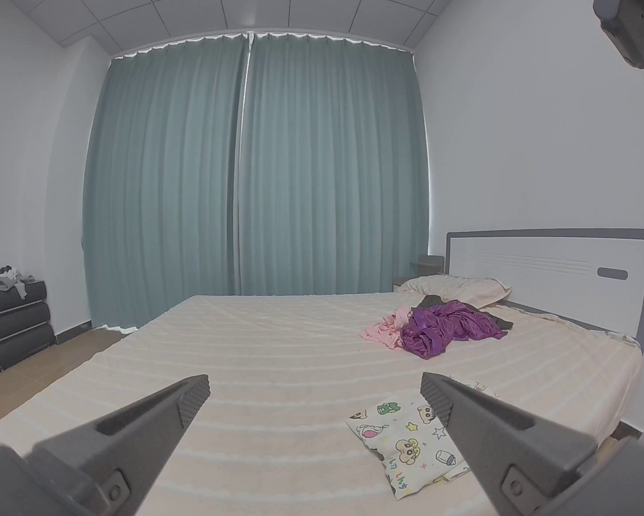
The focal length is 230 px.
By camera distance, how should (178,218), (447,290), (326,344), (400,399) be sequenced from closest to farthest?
(400,399) < (326,344) < (447,290) < (178,218)

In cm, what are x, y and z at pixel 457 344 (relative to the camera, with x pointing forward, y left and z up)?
(71.7, -49.2, -30.8)

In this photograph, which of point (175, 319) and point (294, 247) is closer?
point (175, 319)

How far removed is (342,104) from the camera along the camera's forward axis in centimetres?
184.2

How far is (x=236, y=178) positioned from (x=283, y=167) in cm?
39.7

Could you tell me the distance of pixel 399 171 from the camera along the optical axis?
1.98 metres

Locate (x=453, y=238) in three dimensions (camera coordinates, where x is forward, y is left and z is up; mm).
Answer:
(1683, -1061, 161)

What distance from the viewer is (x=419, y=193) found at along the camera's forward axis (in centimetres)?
201.9

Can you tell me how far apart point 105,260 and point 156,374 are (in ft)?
6.32

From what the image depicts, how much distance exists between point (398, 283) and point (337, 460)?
1.88 m

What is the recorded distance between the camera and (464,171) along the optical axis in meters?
1.54

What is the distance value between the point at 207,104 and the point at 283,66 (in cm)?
78.7

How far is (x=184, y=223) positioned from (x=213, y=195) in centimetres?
34.0

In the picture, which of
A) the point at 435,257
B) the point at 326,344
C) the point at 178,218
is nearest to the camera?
the point at 326,344

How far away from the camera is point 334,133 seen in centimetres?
184.6

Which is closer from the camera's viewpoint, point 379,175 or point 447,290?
point 447,290

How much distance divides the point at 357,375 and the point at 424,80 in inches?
104.85

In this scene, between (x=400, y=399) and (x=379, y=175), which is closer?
(x=400, y=399)

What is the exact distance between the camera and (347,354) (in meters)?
0.70

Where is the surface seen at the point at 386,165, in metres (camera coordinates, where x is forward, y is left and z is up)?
(1.947, -0.590, 0.837)

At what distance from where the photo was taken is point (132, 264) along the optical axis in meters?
1.66

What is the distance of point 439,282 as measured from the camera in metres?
1.49

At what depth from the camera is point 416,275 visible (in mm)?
2075
